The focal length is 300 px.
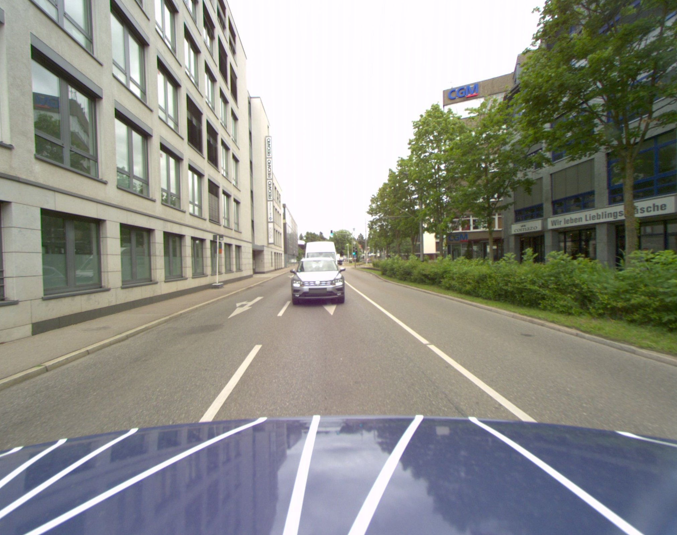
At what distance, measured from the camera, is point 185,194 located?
44.7ft

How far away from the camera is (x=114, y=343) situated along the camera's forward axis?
608 cm

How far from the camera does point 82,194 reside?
7.47 meters

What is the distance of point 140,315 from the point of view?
897 centimetres

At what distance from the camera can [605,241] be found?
1739 cm

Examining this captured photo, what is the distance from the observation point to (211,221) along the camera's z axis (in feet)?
57.6

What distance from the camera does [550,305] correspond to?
794cm

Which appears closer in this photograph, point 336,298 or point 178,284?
point 336,298

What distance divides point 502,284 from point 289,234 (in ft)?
193

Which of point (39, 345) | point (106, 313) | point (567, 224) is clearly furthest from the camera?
point (567, 224)

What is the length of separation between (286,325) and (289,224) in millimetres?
61383

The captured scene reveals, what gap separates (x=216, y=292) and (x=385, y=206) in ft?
112

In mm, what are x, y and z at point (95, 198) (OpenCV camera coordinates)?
(-6780, -1918, 7942)

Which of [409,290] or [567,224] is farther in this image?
[567,224]

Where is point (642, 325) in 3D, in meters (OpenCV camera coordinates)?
(5.43, 1.04, 5.92)

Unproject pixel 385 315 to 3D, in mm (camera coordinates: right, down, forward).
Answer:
(1292, 1376, 8800)

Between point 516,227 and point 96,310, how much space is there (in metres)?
26.2

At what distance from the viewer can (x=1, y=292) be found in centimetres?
553

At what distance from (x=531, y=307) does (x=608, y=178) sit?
1364 centimetres

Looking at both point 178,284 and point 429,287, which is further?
point 429,287

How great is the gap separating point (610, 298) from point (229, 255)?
2022 centimetres

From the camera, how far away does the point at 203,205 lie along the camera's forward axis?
16.3 m

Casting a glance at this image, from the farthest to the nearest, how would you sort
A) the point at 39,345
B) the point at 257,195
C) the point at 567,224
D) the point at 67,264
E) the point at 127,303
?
the point at 257,195, the point at 567,224, the point at 127,303, the point at 67,264, the point at 39,345
